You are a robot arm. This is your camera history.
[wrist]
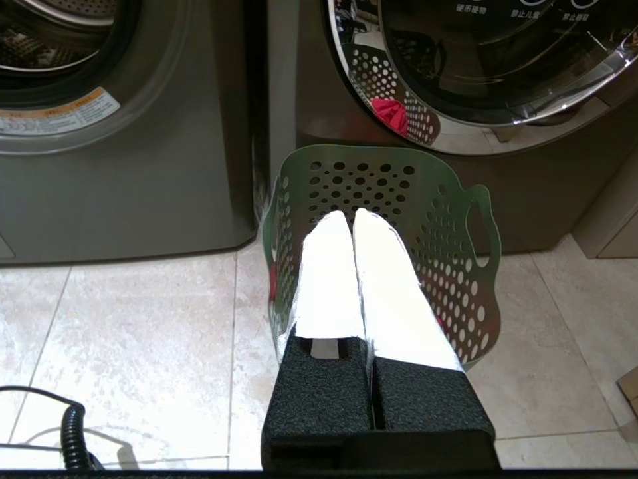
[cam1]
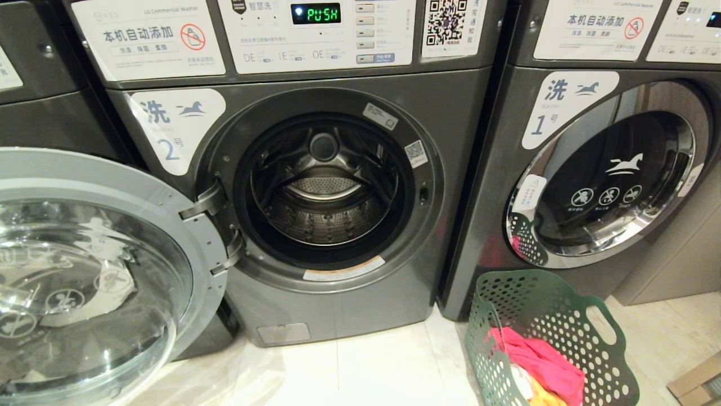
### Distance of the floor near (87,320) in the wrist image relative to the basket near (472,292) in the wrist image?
26.5 inches

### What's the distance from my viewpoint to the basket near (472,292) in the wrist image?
22.9 inches

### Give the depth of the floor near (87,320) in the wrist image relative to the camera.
31.2 inches

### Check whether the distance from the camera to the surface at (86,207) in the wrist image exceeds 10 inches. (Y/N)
Y

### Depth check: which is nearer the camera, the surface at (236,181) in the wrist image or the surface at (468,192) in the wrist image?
the surface at (468,192) in the wrist image

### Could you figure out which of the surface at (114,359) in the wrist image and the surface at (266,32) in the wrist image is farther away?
the surface at (114,359) in the wrist image

